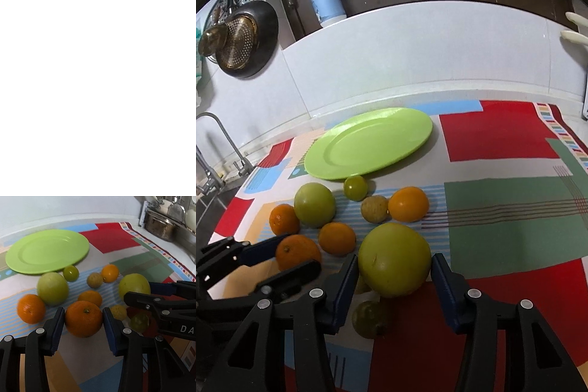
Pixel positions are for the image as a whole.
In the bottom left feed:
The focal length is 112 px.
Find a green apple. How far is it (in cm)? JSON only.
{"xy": [53, 288], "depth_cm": 14.4}
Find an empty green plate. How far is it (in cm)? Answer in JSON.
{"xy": [48, 251], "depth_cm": 26.9}
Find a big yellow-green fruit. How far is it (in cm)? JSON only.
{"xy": [135, 285], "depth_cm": 13.3}
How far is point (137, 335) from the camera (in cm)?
6.9
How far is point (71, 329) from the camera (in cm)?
10.3
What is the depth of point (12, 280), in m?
0.198
